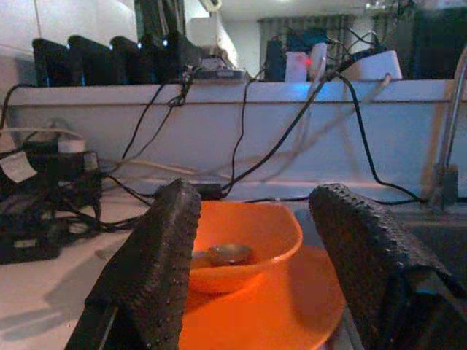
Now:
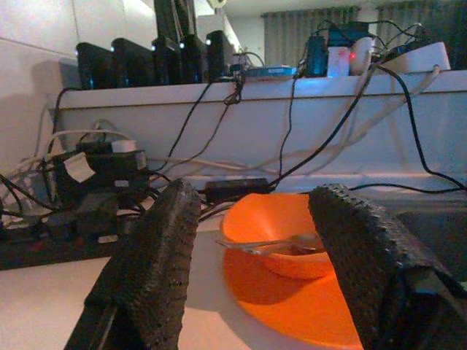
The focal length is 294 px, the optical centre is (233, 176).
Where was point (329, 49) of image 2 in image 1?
[287, 54]
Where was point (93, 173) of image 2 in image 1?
[35, 173]
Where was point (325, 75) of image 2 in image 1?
[282, 80]
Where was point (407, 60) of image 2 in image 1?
[360, 67]
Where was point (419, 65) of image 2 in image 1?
[372, 73]
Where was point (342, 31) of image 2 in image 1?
[300, 37]
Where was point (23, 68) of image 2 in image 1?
out of view
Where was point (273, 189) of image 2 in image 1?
[225, 195]
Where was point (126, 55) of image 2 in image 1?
[81, 54]
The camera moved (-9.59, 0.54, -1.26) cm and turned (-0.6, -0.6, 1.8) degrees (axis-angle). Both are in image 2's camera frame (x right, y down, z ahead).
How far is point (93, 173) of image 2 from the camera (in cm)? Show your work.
In image 1: (35, 173)
Lens distortion: small
Without the rotation = (35, 173) rotated by (0.6, 0.6, -1.8) degrees = (39, 176)
Shift in x = 39 - 93 = -54 px
Pixels from centre = 39 - 233 = -194 px
Depth = (focal length × move right - pixels from centre × move ahead) / shift = (294 × (-9.59) - (-194) × (-1.26)) / (-54) = (-2819.46 - 244.44) / (-54) = -3063.9 / (-54) = 56.7 cm
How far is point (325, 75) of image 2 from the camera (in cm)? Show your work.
In image 1: (282, 80)
Lens distortion: small
Without the rotation = (282, 80) rotated by (0.6, 0.6, -1.8) degrees = (282, 75)
Shift in x = 282 - 325 = -43 px
Pixels from centre = 282 - 233 = 49 px
Depth = (focal length × move right - pixels from centre × move ahead) / shift = (294 × (-9.59) - 49 × (-1.26)) / (-43) = (-2819.46 - (-61.74)) / (-43) = -2757.72 / (-43) = 64.1 cm
